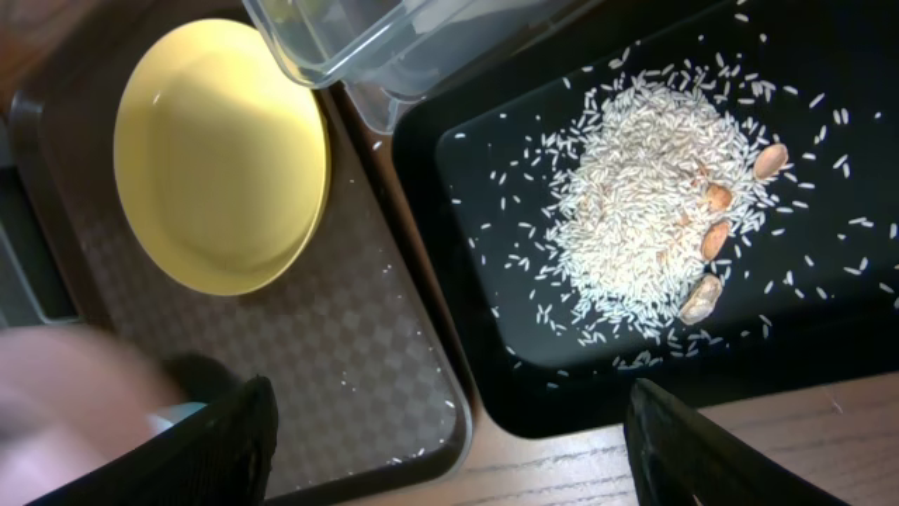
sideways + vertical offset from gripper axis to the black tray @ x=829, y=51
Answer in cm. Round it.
18 cm to the right, 7 cm up
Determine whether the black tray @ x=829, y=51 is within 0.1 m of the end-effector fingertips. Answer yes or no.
no
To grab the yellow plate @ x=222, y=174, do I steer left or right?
left
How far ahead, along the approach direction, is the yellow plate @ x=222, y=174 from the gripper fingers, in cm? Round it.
25 cm
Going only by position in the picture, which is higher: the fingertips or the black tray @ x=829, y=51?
the black tray @ x=829, y=51
